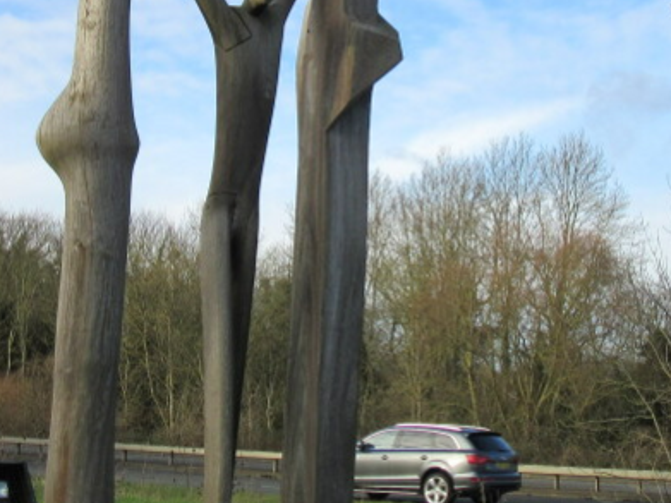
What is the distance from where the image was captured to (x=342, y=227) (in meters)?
9.16

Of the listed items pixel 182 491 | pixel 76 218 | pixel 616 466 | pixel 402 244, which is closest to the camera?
pixel 76 218

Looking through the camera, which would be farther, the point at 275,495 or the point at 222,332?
the point at 275,495

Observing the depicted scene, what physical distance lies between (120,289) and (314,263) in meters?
1.44

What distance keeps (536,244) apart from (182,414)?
480 inches

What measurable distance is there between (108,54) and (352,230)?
6.93ft

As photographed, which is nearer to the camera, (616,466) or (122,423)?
(616,466)

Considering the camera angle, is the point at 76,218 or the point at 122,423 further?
the point at 122,423

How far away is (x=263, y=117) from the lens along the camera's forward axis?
30.3ft

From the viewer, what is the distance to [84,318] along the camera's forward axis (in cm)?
843

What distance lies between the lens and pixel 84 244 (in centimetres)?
846

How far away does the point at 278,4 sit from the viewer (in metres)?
9.35

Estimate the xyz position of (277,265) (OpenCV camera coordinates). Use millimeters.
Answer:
(-1846, 420, 40766)

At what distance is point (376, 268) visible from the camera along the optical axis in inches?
1477

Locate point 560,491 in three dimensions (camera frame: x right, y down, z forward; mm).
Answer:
(4563, 4857, 25947)

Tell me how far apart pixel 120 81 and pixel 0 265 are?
126 feet

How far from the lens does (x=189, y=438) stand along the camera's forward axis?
120ft

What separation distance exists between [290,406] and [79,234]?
6.64 feet

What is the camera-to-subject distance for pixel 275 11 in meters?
9.33

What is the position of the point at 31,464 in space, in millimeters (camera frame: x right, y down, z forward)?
(-6946, 4853, 29916)

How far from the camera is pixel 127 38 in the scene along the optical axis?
876cm

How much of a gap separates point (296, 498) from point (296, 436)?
428 mm

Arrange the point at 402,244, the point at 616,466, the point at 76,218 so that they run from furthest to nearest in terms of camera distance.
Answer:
the point at 402,244
the point at 616,466
the point at 76,218
